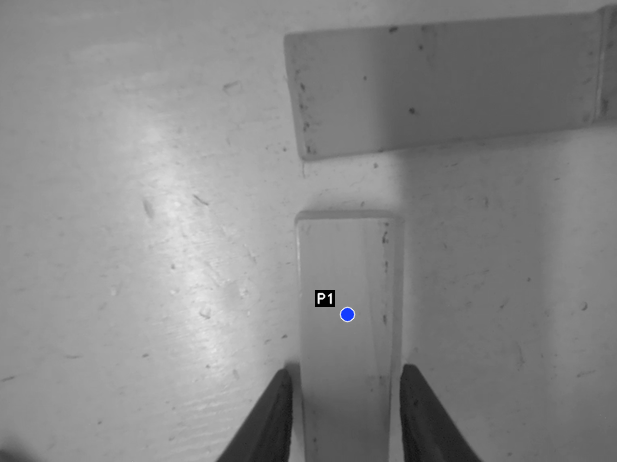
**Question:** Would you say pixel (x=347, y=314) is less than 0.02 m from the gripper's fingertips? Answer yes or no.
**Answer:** no

